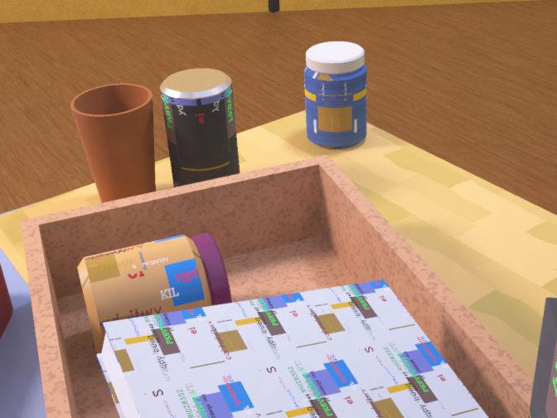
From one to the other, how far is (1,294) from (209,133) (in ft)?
0.752

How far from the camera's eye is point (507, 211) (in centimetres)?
73.8

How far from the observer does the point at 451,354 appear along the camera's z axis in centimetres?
51.0

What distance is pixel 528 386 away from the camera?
0.443m

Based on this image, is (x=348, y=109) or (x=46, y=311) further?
(x=348, y=109)

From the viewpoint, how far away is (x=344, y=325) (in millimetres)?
461

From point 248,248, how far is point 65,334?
0.171 meters

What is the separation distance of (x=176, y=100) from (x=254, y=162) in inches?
6.28

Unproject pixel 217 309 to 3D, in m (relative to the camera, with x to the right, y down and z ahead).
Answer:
(-0.034, 0.056, 0.444)

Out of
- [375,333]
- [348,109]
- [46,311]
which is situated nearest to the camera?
[375,333]

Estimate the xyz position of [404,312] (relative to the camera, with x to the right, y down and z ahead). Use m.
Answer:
(0.077, 0.063, 0.485)

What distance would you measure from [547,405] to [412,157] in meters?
0.574

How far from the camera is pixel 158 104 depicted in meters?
2.629

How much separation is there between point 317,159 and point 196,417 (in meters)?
0.343

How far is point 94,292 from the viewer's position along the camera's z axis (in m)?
0.546

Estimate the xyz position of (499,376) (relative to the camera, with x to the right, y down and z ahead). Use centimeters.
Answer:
(12.5, 9.5, 45.5)

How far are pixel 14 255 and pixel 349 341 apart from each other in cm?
38.8

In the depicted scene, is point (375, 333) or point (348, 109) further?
point (348, 109)

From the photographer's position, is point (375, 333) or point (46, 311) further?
point (46, 311)

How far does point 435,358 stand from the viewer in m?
0.460

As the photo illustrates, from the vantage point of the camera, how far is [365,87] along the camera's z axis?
2.762 feet

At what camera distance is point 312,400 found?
0.410 metres

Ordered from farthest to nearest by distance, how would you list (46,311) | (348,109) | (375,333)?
(348,109) → (46,311) → (375,333)
